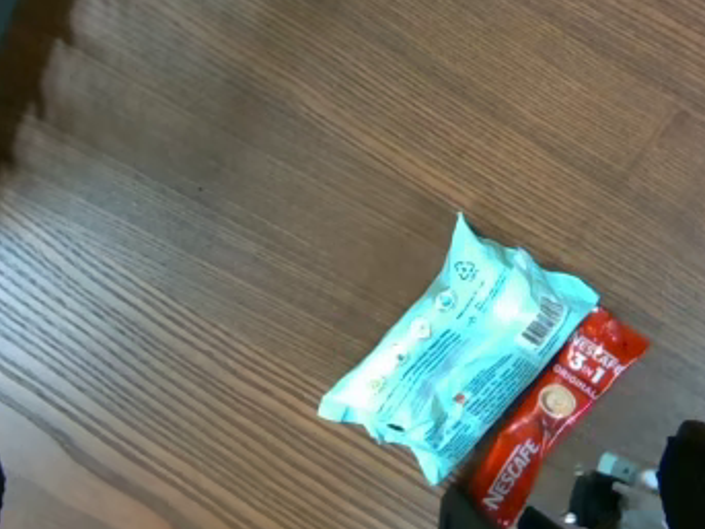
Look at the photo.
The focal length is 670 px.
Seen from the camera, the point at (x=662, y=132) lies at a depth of 32.7 cm.
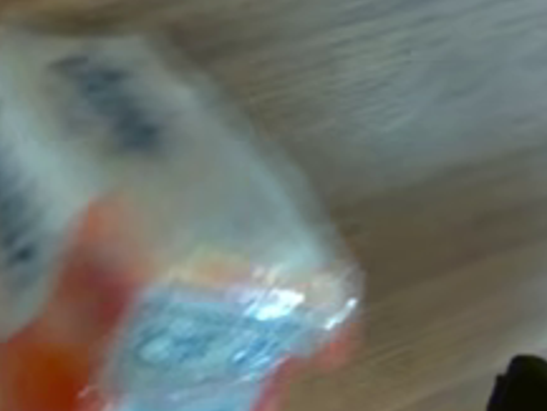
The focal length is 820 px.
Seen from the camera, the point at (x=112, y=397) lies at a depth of 7.5 cm.
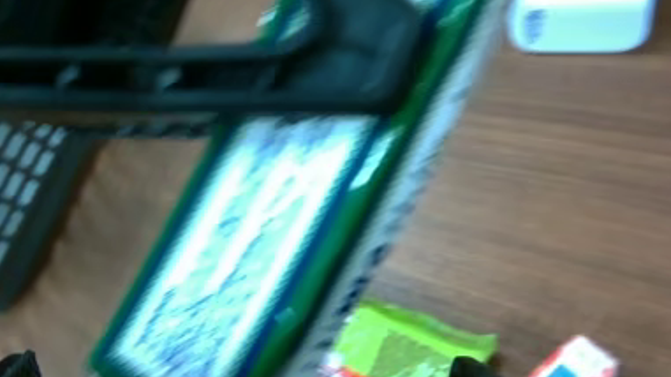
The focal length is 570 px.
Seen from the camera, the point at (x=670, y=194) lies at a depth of 41.2 cm.
